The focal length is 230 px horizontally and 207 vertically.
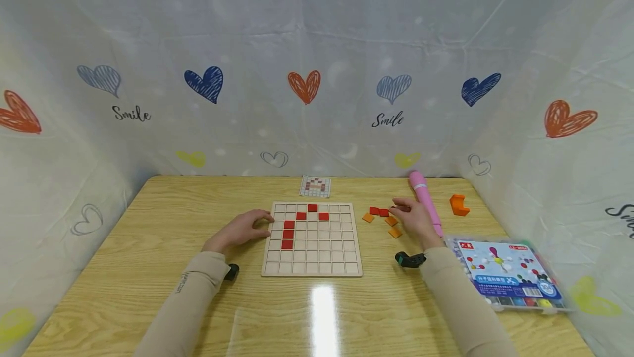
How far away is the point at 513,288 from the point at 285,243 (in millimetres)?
483

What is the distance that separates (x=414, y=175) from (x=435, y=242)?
0.28 m

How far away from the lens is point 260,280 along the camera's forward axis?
0.50m

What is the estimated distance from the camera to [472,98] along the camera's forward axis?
56.2 cm

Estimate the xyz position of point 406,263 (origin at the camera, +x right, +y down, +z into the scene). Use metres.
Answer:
(0.183, 0.200, 0.495)

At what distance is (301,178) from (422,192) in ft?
1.17

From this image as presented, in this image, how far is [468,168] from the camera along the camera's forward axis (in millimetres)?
727

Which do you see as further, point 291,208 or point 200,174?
point 200,174

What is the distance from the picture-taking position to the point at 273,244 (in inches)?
21.93

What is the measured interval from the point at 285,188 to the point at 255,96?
0.978 feet

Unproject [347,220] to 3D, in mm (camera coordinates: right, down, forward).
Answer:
(72, 123, 617)

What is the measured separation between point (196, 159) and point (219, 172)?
76 millimetres

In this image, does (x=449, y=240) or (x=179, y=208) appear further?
(x=179, y=208)

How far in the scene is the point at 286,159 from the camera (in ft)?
2.23

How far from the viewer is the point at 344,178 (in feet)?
2.42

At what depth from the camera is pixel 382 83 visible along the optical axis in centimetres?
51.6

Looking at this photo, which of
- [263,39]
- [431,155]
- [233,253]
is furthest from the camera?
[431,155]

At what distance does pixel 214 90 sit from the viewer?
0.51 m

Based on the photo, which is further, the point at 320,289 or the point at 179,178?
the point at 179,178

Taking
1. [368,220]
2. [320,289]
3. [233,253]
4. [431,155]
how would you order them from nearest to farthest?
[320,289], [233,253], [368,220], [431,155]

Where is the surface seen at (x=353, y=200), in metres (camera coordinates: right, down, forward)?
(0.095, 0.072, 0.668)

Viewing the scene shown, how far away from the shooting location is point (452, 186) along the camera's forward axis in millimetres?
733

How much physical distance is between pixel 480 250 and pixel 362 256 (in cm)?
26.3
